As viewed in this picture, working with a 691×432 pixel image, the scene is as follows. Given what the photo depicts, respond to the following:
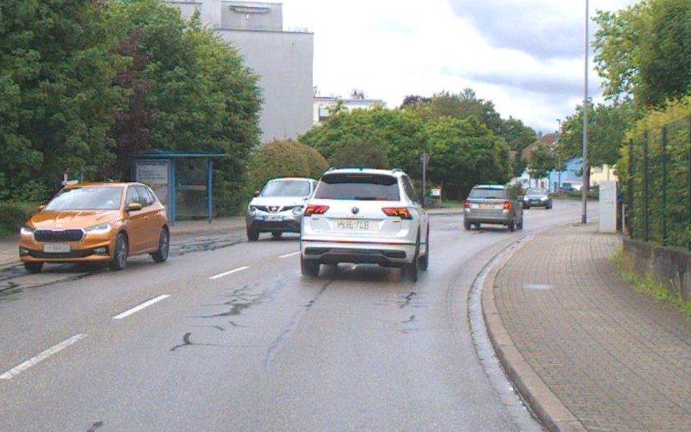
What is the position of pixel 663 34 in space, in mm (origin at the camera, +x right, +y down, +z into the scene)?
(11358, -6247, 50195)

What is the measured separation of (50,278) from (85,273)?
1068 millimetres

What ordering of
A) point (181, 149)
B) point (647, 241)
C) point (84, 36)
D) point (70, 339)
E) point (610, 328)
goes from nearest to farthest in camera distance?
point (70, 339) → point (610, 328) → point (647, 241) → point (84, 36) → point (181, 149)

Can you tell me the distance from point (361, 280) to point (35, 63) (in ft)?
44.6

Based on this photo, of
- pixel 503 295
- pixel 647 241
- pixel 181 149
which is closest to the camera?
pixel 503 295

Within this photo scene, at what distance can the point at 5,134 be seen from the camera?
3090cm

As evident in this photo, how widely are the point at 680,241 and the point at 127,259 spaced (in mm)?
9189

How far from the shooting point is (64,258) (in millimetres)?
22377

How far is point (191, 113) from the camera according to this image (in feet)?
157

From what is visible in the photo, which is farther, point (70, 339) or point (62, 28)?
point (62, 28)

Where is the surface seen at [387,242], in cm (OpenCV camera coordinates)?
(61, 37, 2014)

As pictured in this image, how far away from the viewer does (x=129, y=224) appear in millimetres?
22869

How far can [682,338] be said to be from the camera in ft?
44.7

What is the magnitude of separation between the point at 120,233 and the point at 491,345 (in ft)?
35.1

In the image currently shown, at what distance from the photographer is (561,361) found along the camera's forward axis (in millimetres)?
11744

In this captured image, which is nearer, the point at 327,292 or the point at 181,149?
the point at 327,292

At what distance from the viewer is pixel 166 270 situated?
22286mm

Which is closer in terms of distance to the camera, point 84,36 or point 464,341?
point 464,341

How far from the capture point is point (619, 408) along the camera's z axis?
31.0 feet

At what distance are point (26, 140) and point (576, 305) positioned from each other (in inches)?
701

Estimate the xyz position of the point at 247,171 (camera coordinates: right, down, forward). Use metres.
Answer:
(-4.06, -1.75, 55.94)

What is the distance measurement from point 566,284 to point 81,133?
51.4 feet

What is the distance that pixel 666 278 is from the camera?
18235mm
